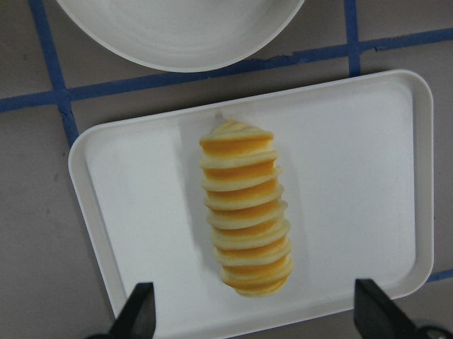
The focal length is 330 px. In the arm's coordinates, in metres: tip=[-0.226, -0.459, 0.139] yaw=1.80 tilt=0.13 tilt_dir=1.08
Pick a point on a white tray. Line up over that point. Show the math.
White tray: at (353, 176)
Where the gripper would land: (230, 219)
Offset right in the picture ≈ 0.117 m
Offset up in the picture ≈ 0.020 m
Picture right, in the arm's axes = (cos(yaw), sin(yaw)) = (cos(1.80), sin(1.80)) = (-0.227, 0.974)
Picture up, in the arm's axes = (-sin(yaw), cos(yaw)) = (-0.974, -0.227)
Move = offset right × picture right + offset up × picture up = 0.117 × (-0.227, 0.974) + 0.020 × (-0.974, -0.227) = (-0.046, 0.109) m
Goal = tip + move = (-0.226, -0.459) + (-0.046, 0.109) = (-0.272, -0.350) m
Length of the move = √((-0.046)² + 0.109²) = 0.118 m
Lined up before the move (within 0.02 m)? 0.118 ≥ 0.02, so no
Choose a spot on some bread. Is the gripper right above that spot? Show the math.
Bread: at (244, 218)
Where the gripper would land: (230, 219)
Offset right in the picture ≈ 0.011 m
Offset up in the picture ≈ 0.002 m
Picture right, in the arm's axes = (cos(yaw), sin(yaw)) = (cos(1.80), sin(1.80)) = (-0.227, 0.974)
Picture up, in the arm's axes = (-sin(yaw), cos(yaw)) = (-0.974, -0.227)
Move = offset right × picture right + offset up × picture up = 0.011 × (-0.227, 0.974) + 0.002 × (-0.974, -0.227) = (-0.004, 0.010) m
Goal = tip + move = (-0.226, -0.459) + (-0.004, 0.010) = (-0.230, -0.449) m
Length of the move = √((-0.004)² + 0.010²) = 0.011 m
Lined up (within 0.02 m)? 0.011 < 0.02, so yes
